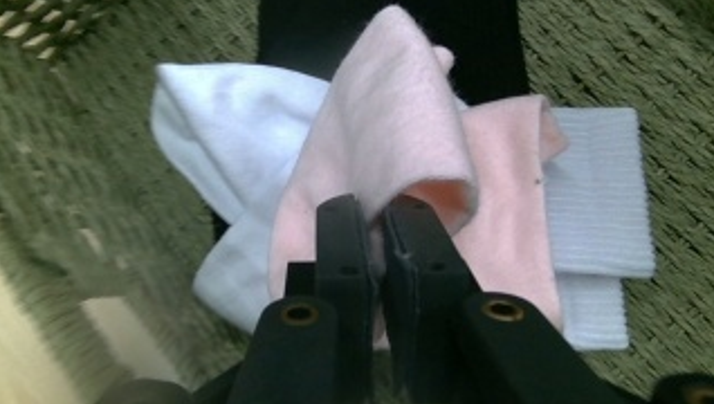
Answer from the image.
Input: Tell me if the point at (x=203, y=203) is nearer to the camera than 52 centimetres. Return a boolean.
Output: True
Input: From where the camera is, is the point at (x=259, y=182) the more distant one compared to the pale pink sock at (x=391, y=140)? Return a boolean.
Output: True
Input: What's the distance from my viewpoint to the point at (x=84, y=214) in cm? Roughly is fine. Leave out the unit.
Output: 17
Input: Measured from the camera, is the point at (x=84, y=288) farther than the point at (x=257, y=254)? Return a boolean.
Output: False
Input: Depth reading at the point at (x=468, y=30) in cm? Roughly is fine. Leave out the unit.
Output: 22
